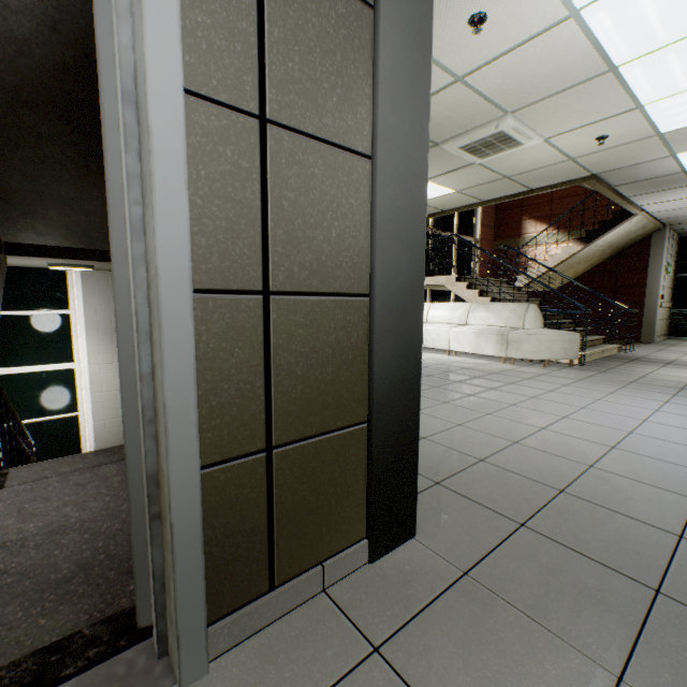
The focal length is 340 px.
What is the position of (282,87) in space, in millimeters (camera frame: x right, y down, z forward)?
(-181, -766, 1027)

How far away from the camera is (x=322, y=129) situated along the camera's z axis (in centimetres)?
113

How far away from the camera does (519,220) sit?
41.5 ft

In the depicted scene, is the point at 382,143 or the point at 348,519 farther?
the point at 348,519

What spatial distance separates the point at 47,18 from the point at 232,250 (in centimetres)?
284

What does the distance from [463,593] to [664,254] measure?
12674mm

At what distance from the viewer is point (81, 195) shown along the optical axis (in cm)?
354

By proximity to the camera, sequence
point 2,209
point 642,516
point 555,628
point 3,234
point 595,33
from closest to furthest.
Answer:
point 555,628
point 642,516
point 595,33
point 2,209
point 3,234

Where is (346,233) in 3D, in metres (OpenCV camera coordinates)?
(0.01, -0.39, 1.23)

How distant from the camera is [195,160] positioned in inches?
35.4

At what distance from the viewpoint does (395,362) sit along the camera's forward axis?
55.4 inches

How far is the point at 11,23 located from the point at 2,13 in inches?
2.1

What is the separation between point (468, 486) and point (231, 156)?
2.05 meters

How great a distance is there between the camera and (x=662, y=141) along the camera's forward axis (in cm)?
469

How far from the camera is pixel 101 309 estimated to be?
5.87 m

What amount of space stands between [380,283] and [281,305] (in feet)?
1.37

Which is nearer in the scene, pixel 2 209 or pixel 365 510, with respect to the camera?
pixel 365 510

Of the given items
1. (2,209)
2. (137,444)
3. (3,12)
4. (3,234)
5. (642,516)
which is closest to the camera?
(137,444)

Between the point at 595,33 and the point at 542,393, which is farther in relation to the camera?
the point at 542,393

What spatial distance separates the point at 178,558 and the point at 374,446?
74 centimetres

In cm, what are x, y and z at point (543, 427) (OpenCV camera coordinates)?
(177, 74, 303)

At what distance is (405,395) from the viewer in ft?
4.81

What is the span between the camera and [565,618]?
119 cm
